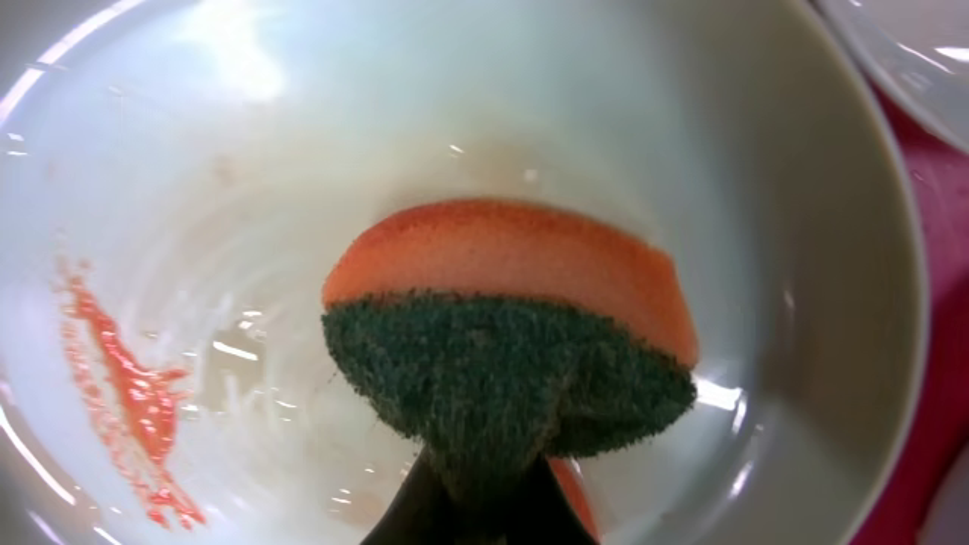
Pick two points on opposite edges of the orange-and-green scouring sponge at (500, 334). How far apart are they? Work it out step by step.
True size ≈ 5.9 cm
Edges: (359, 392), (673, 263)
Size in pixels = sqrt((673 - 359)^2 + (392 - 263)^2) = 339 px
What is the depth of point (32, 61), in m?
0.074
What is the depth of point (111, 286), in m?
0.092
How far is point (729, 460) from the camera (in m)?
0.112
